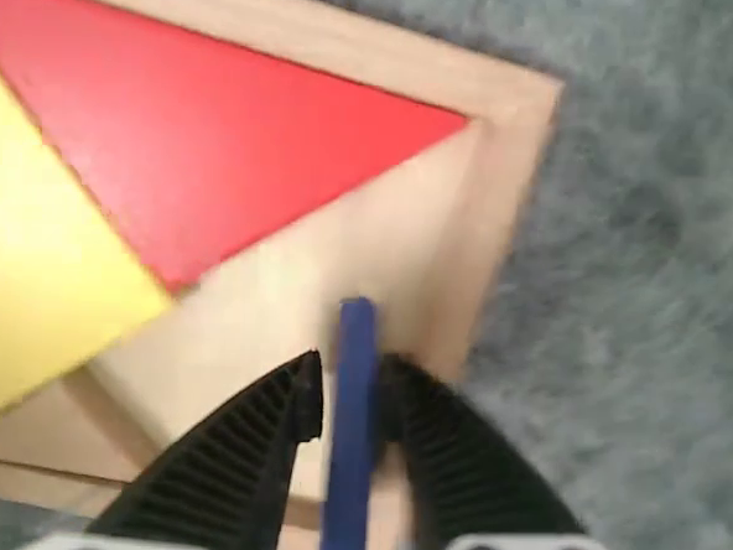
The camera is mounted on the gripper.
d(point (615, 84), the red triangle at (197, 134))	3.1in
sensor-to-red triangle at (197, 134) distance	4.1in
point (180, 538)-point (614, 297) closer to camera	point (180, 538)
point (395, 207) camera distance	4.5in
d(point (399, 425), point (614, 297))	2.2in
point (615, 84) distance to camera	4.2in
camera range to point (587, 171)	4.4in
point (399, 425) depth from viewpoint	4.3in
